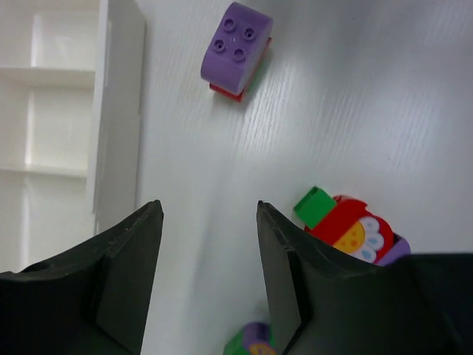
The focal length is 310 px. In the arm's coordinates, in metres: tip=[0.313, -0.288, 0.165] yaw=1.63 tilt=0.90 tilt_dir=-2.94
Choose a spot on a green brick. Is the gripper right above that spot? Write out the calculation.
Green brick: pixel (317, 204)
Where the gripper would land: (243, 192)
Error right in the picture ≈ 0.067 m
Error up in the picture ≈ -0.008 m
Picture right, in the arm's axes = (cos(yaw), sin(yaw)) = (cos(1.63), sin(1.63)) = (-0.059, 0.998)
Picture up, in the arm's axes = (-sin(yaw), cos(yaw)) = (-0.998, -0.059)
Move = error right * picture right + error up * picture up = 0.067 * (-0.059, 0.998) + (-0.008) * (-0.998, -0.059) = (0.004, 0.067) m
Target = tip + move = (0.313, -0.288) + (0.004, 0.067) = (0.317, -0.221) m
Distance to move = sqrt(0.004^2 + 0.067^2) = 0.067 m
Lined up (within 0.02 m)? 0.067 >= 0.02, so no
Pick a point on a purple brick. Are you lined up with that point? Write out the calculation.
Purple brick: pixel (236, 48)
Where the gripper would land: (243, 192)
Error right in the picture ≈ 0.005 m, ignoring height (the point only appears left of the landing spot because of the viewpoint)
Error up in the picture ≈ 0.108 m
Picture right, in the arm's axes = (cos(yaw), sin(yaw)) = (cos(1.63), sin(1.63)) = (-0.059, 0.998)
Picture up, in the arm's axes = (-sin(yaw), cos(yaw)) = (-0.998, -0.059)
Move = error right * picture right + error up * picture up = 0.005 * (-0.059, 0.998) + 0.108 * (-0.998, -0.059) = (-0.108, -0.001) m
Target = tip + move = (0.313, -0.288) + (-0.108, -0.001) = (0.205, -0.289) m
Distance to move = sqrt((-0.108)^2 + (-0.001)^2) = 0.108 m
Lined up (within 0.02 m)? 0.108 >= 0.02, so no
